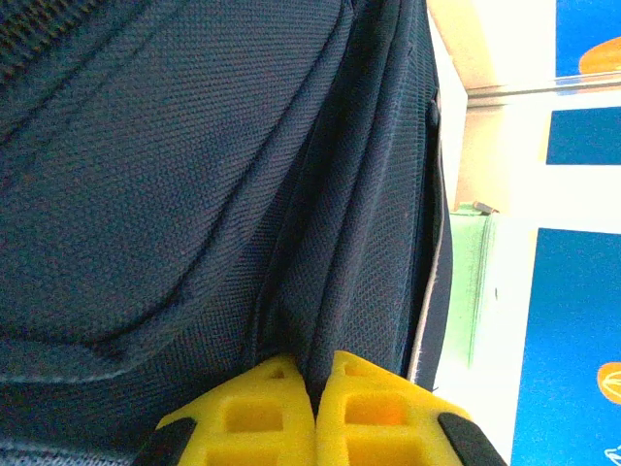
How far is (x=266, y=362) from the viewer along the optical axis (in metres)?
0.084

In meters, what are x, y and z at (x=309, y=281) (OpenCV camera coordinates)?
(0.000, 0.010, 0.082)

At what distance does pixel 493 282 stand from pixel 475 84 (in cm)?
40.1

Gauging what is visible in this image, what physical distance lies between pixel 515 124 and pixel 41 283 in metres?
0.783

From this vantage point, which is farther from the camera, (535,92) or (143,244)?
(535,92)

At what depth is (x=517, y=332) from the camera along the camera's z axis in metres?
0.659

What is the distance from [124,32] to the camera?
0.201ft

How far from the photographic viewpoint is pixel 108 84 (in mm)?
60

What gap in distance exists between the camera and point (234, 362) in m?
0.087

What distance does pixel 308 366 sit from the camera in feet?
0.265

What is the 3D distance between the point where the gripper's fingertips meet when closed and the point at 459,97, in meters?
0.631

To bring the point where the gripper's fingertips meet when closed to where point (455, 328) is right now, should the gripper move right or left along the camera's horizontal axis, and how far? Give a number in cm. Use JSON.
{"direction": "right", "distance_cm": 17.7}

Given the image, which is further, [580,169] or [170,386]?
[580,169]

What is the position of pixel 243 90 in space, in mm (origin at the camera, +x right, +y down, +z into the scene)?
(-14, -29, 79)

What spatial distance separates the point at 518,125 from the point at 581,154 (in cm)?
11.3

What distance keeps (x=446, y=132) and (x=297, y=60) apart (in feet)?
1.756

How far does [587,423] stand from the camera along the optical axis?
59.7 cm

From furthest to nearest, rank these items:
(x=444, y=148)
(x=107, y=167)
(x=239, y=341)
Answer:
(x=444, y=148)
(x=239, y=341)
(x=107, y=167)

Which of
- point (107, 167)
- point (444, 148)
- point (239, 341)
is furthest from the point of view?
point (444, 148)

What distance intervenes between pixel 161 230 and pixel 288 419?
40mm

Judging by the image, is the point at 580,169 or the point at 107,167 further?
the point at 580,169

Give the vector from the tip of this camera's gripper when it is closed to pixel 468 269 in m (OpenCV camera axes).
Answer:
(0.192, 0.011, 0.375)

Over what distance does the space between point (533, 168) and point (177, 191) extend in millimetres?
739

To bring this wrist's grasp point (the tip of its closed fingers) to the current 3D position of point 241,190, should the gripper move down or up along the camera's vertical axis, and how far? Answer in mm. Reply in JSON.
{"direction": "up", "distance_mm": 44}

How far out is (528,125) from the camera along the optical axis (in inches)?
26.74

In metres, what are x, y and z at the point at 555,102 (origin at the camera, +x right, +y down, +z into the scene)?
(0.426, -0.226, 0.657)

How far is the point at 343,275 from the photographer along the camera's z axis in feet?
0.258
